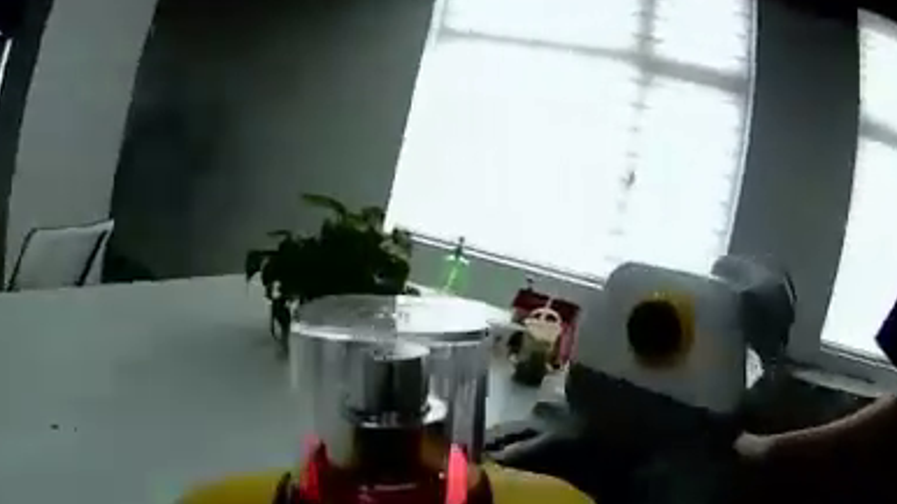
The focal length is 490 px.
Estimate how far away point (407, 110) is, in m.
2.668
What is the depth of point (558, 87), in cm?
235.0
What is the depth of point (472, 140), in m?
2.565
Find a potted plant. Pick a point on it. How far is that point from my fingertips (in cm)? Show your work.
Where the fingertips would meet: pixel (373, 436), depth: about 12.4 cm
Potted plant: pixel (352, 258), depth: about 103.1 cm
Ahead = object depth - fingertip depth = 103.1 - 12.4 = 90.7 cm
Right of the fingertips: about -6.3 cm
Down from the fingertips: about -2.7 cm
Distance = sqrt(ahead^2 + right^2 + down^2) = sqrt(90.7^2 + (-6.3)^2 + (-2.7)^2) = 91.0 cm
